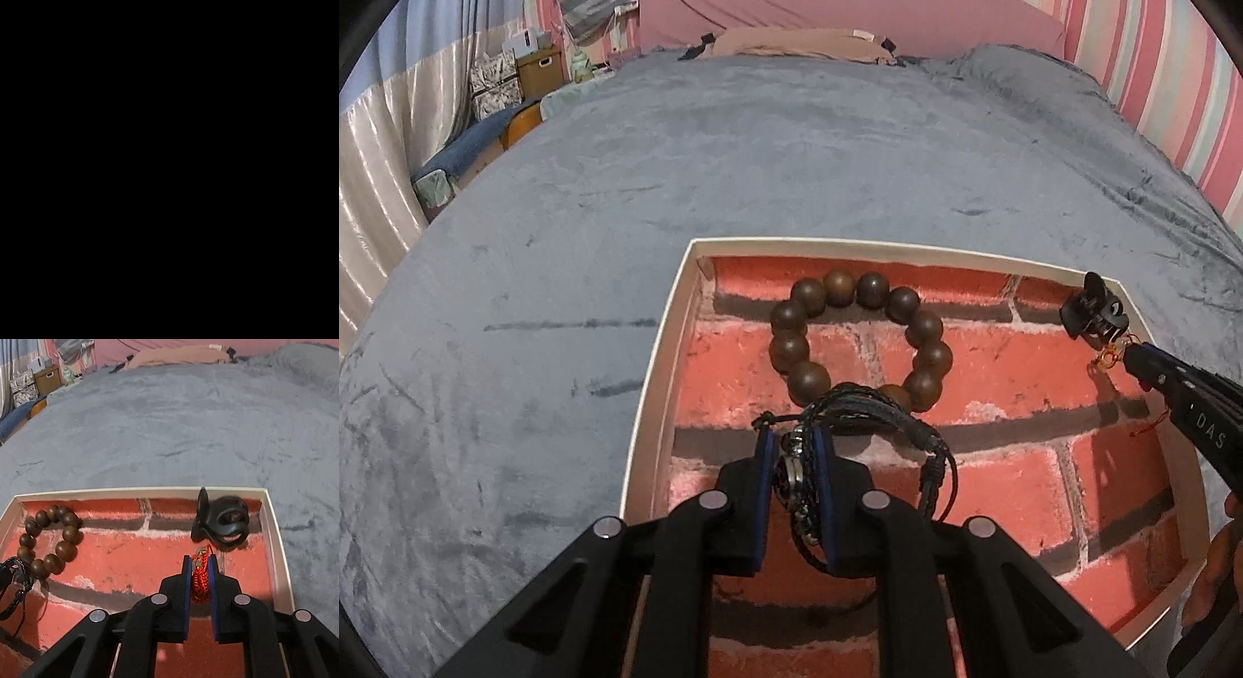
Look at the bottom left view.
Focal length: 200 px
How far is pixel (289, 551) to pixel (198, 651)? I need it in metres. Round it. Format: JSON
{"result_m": 0.12}
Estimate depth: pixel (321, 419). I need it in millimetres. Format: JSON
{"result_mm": 341}
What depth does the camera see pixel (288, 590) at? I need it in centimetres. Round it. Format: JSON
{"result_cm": 11}
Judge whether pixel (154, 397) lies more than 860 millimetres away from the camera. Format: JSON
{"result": false}
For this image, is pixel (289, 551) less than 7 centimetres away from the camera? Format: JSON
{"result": false}
